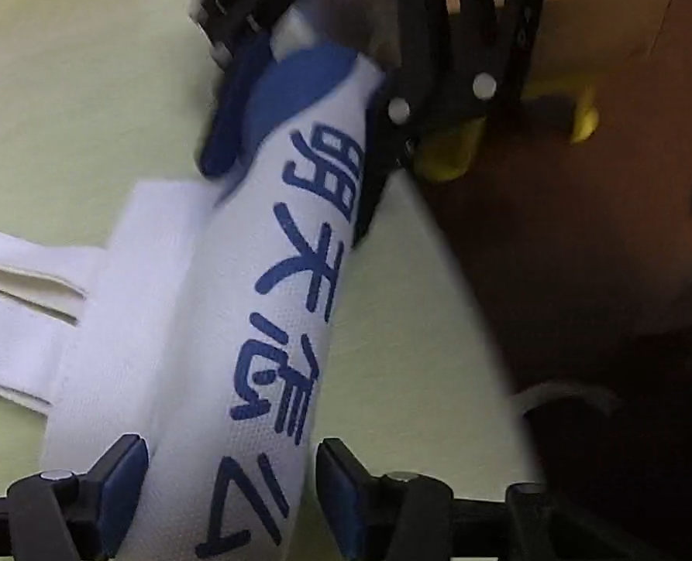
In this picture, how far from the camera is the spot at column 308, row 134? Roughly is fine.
15cm
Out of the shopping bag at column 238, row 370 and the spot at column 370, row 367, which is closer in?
the shopping bag at column 238, row 370
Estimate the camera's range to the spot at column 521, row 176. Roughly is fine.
77cm
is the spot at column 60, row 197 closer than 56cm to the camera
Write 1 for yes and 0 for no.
1
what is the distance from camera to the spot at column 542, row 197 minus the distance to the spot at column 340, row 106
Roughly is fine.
61cm
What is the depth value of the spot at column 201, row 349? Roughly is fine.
13cm
